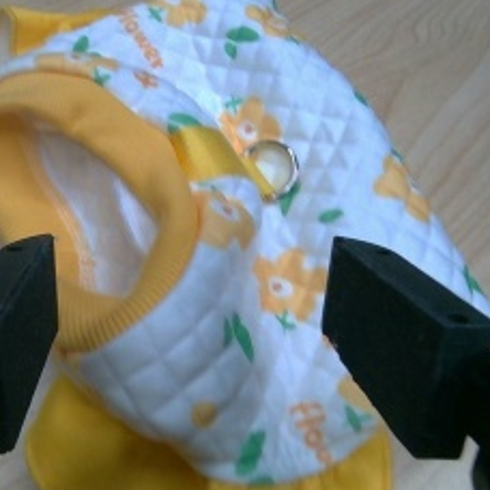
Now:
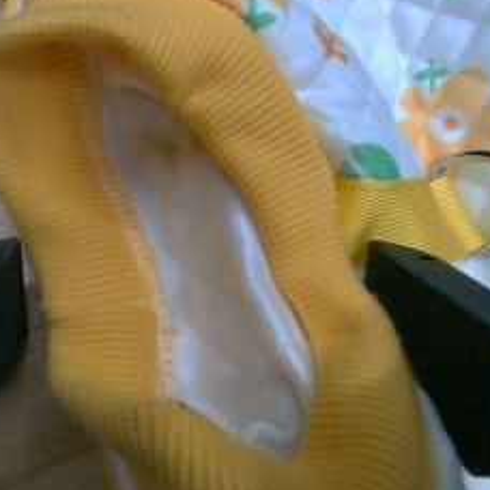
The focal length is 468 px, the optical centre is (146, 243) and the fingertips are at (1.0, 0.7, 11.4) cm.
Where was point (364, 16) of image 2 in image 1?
[190, 76]
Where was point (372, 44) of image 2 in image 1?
[198, 90]
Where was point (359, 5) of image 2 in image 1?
[185, 70]
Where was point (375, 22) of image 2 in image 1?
[198, 79]
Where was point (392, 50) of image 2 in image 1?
[210, 92]
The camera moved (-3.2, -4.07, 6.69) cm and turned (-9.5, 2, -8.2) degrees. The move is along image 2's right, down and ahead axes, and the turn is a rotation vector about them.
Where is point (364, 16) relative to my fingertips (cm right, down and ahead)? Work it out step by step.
Match in image 1: (190, 76)
Lens distortion: small
Without the rotation = (190, 76) rotated by (9.5, -2, 8.2) degrees = (207, -9)
Parallax in x = 207 − 364 = -157 px
Pixels from centre = 207 − 146 = 61 px
Depth = (focal length × move right − pixels from centre × move ahead) ÷ parallax = (468 × (-3.2) − 61 × 6.69) ÷ (-157) = (-1497.6 − 408.09) ÷ (-157) = -1905.69 ÷ (-157) = 12.1 cm
Right of the camera = (x − centre x) × depth ÷ focal length = (364 − 146) × 12.1 ÷ 468 = 5.6 cm
Down from the camera = (y − centre y) × depth ÷ focal length = (16 − 243) × 12.1 ÷ 468 = -5.9 cm
From the fingertips = (right, down, depth) − fingertips = (5.6, -5.9, 12.1) − (1.0, 0.7, 11.4) = (4.6, -6.6, 0.7) cm
If I closed now, would that point be between the fingertips? no
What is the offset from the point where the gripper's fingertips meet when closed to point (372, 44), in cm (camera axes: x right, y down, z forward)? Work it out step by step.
Match in image 1: (198, 90)
Lens distortion: small
Without the rotation = (198, 90) rotated by (9.5, -2, 8.2) degrees = (213, 8)
Parallax in x = 213 − 372 = -159 px
Pixels from centre = 213 − 146 = 67 px
Depth = (focal length × move right − pixels from centre × move ahead) ÷ parallax = (468 × (-3.2) − 67 × 6.69) ÷ (-159) = (-1497.6 − 448.23) ÷ (-159) = -1945.83 ÷ (-159) = 12.2 cm
Right of the camera = (x − centre x) × depth ÷ focal length = (372 − 146) × 12.2 ÷ 468 = 5.9 cm
Down from the camera = (y − centre y) × depth ÷ focal length = (44 − 243) × 12.2 ÷ 468 = -5.2 cm
From the fingertips = (right, down, depth) − fingertips = (5.9, -5.2, 12.2) − (1.0, 0.7, 11.4) = (4.9, -5.9, 0.8) cm
If I closed now, would that point be between the fingertips? no
